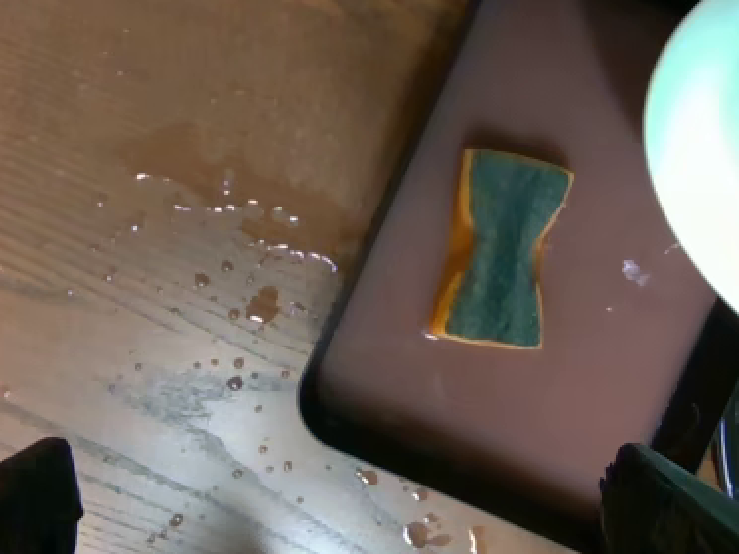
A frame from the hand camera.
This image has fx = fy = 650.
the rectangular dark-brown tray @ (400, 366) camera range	13.2 inches
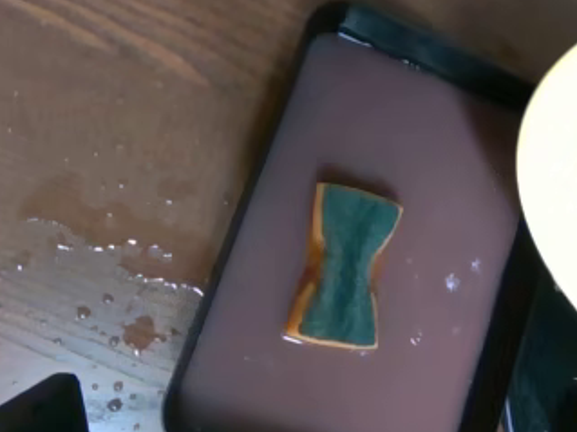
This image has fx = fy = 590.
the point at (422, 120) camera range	15.1 inches
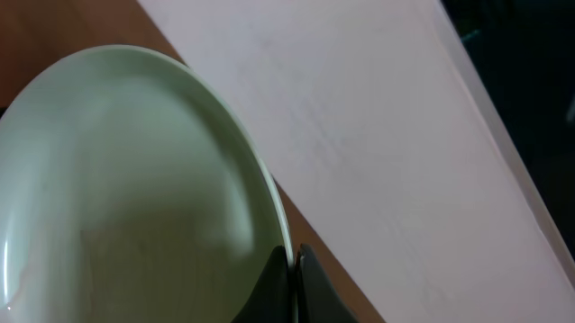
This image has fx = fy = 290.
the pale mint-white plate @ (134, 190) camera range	5.2 inches
